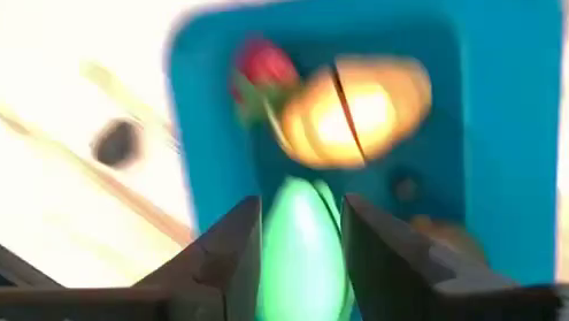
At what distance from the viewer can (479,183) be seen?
7.42 inches

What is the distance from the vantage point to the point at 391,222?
0.084 m

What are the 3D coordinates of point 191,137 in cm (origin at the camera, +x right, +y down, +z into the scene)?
(-3.6, -0.9, 14.1)

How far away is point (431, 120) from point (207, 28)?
115 mm

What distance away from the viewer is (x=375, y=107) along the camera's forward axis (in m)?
0.155

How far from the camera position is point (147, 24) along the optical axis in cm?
19.1

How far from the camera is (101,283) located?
0.245 meters

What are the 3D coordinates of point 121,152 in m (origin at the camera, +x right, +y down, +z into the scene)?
(-0.093, -0.005, 0.207)

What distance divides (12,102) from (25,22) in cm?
5.0

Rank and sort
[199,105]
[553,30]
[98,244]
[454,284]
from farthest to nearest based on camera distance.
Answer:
[98,244]
[199,105]
[553,30]
[454,284]

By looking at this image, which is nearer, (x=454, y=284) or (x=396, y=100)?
(x=454, y=284)

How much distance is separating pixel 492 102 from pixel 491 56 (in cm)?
2.2

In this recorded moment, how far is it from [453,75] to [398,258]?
0.445ft

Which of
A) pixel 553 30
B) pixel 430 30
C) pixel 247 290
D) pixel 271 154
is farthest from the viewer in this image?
pixel 271 154

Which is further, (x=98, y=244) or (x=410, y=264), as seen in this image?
(x=98, y=244)

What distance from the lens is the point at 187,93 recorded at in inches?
5.51

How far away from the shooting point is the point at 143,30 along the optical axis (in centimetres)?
19.2

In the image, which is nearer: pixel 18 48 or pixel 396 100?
pixel 396 100

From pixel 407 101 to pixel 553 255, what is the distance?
0.079 metres

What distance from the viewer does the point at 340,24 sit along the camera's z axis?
6.94 inches

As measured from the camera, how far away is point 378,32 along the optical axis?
0.577 ft

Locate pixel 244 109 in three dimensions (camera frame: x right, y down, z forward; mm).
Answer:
(-18, -23, 166)

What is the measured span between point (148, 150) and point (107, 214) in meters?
0.054
